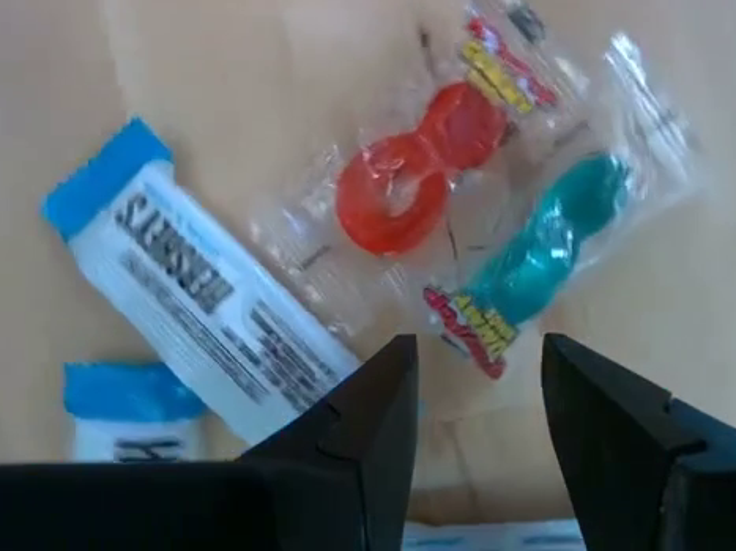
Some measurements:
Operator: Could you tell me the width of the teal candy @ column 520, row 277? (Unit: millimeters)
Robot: About 13 mm.
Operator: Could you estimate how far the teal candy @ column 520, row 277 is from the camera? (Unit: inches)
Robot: 4.3 in, roughly.
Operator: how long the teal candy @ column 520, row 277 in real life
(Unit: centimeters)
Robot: It's 4.3 cm long.
